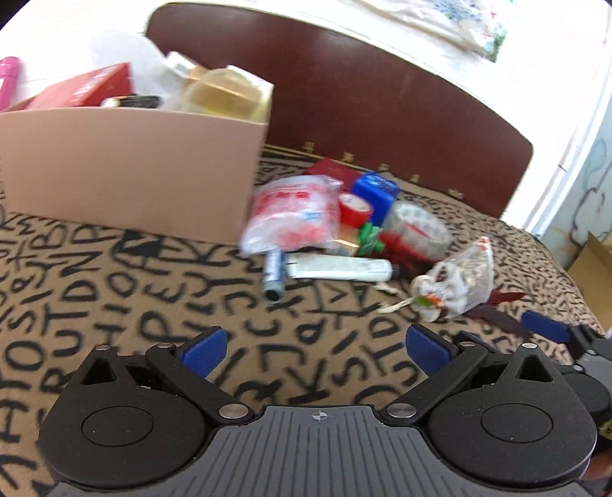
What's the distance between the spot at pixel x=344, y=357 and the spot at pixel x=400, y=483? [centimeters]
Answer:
Roughly 17.1cm
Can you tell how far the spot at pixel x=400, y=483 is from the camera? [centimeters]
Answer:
Roughly 3.9cm
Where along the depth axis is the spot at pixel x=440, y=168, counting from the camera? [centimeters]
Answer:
Roughly 53.9cm
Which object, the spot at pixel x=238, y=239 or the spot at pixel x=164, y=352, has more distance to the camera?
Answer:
The spot at pixel x=238, y=239
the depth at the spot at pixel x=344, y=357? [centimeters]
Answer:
Roughly 20.7cm
